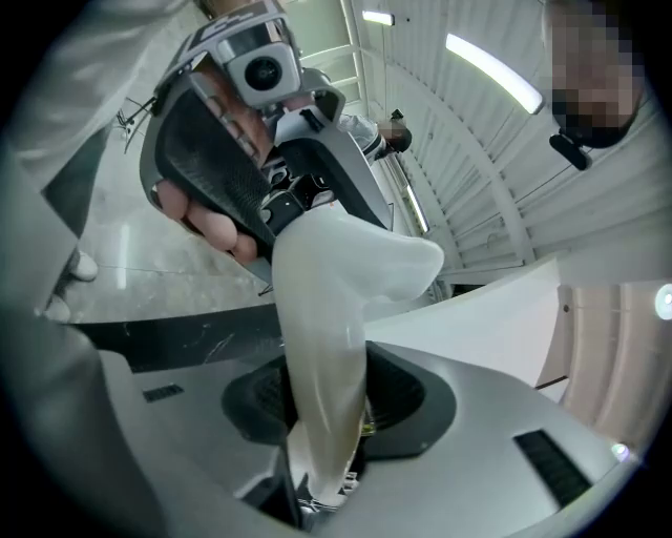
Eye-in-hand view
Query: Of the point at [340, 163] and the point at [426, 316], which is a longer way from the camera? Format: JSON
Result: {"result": "point at [426, 316]"}
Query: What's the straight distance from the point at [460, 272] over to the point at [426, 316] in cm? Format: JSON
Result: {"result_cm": 239}
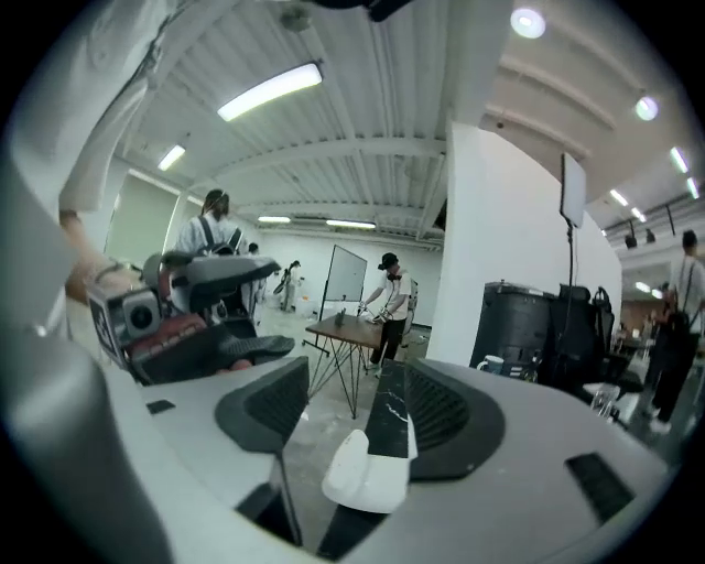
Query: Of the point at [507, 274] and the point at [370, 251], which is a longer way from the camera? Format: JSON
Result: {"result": "point at [370, 251]"}
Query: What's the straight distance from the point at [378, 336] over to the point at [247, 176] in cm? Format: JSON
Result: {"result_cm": 396}
